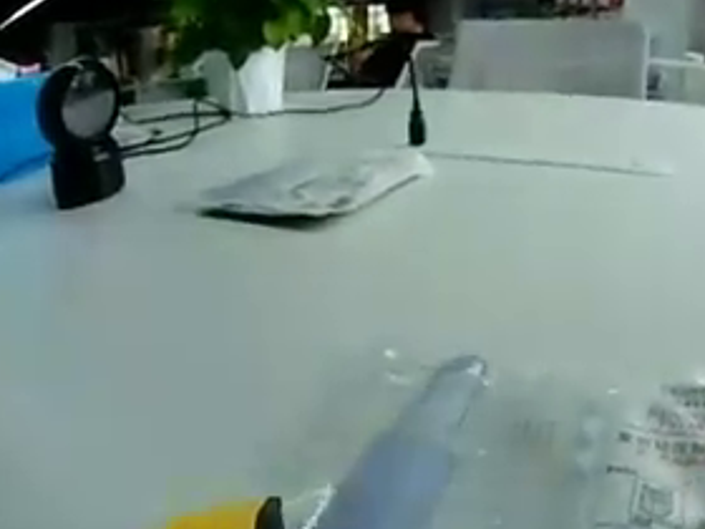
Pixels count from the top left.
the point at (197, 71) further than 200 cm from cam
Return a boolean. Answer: False
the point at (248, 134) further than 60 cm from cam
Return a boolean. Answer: True
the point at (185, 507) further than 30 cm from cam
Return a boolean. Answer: False
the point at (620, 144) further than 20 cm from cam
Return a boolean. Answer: True
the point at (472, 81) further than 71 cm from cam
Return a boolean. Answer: True
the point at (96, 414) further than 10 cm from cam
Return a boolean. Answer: True
